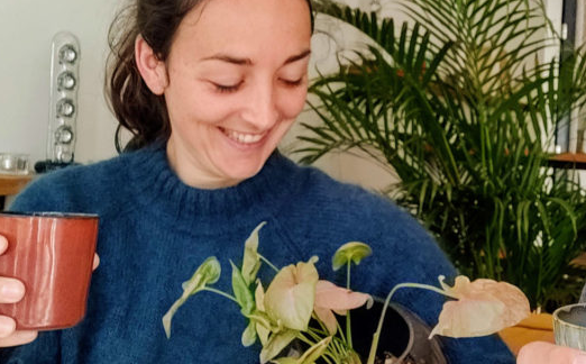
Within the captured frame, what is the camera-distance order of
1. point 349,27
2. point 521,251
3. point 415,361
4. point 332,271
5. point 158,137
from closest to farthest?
point 415,361
point 332,271
point 158,137
point 521,251
point 349,27

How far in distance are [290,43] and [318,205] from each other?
244mm

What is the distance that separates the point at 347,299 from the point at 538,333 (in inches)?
36.8

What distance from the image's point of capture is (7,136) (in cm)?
168

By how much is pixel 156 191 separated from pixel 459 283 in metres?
0.64

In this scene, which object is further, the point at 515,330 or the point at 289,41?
the point at 515,330

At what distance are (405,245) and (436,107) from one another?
128cm

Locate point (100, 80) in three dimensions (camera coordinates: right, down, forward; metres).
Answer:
(-0.44, -0.24, 1.89)

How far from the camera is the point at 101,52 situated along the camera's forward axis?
1.88 meters

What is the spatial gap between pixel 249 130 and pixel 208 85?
85 mm

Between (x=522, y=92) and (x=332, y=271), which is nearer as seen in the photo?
(x=332, y=271)

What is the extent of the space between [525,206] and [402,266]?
1.21 metres

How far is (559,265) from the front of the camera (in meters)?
2.28

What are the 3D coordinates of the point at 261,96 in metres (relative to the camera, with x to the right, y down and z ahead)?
(-0.04, -0.12, 1.11)

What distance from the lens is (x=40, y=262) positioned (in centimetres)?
79

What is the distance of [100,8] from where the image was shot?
1861 mm

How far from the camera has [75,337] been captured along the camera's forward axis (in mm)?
1093

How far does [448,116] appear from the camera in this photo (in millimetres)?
2305

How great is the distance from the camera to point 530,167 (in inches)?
87.7

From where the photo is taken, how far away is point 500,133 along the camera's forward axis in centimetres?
227

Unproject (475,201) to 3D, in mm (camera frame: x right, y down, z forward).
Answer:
(554, 60, 2333)

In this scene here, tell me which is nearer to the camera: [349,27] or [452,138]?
[452,138]

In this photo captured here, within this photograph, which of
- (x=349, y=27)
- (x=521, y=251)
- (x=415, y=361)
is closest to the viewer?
(x=415, y=361)
